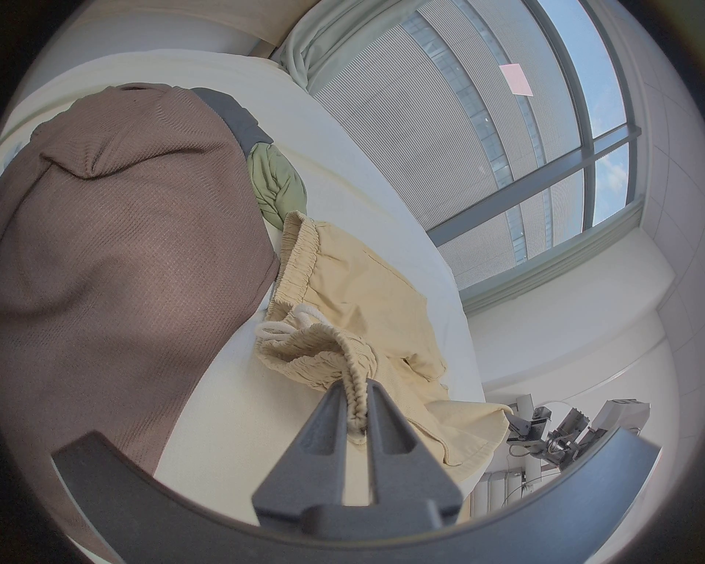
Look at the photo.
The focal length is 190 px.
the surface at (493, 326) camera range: 171.5 cm
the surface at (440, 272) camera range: 102.3 cm
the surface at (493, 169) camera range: 107.5 cm
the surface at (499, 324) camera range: 167.9 cm
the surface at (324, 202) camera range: 34.4 cm
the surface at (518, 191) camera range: 102.7 cm
